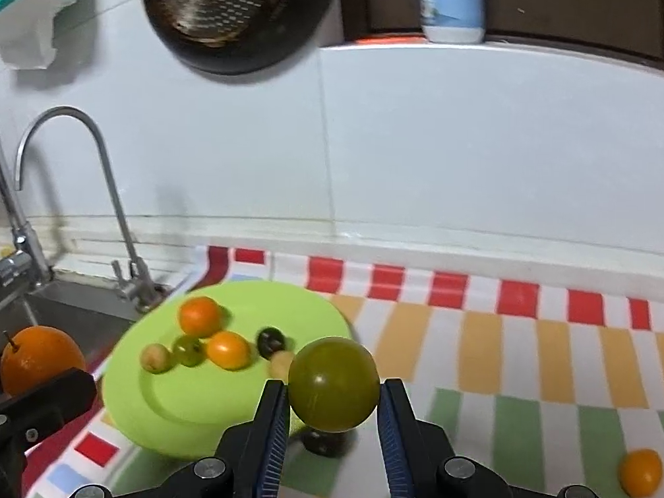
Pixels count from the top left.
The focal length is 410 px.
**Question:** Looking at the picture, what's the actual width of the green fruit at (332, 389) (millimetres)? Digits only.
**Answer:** 27

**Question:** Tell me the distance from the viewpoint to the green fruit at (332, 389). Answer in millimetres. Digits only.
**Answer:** 112

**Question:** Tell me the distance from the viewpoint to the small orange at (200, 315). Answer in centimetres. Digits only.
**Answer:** 36.0

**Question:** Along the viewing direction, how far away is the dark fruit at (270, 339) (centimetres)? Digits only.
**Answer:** 33.0

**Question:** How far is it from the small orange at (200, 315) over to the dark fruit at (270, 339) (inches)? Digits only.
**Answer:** 3.1

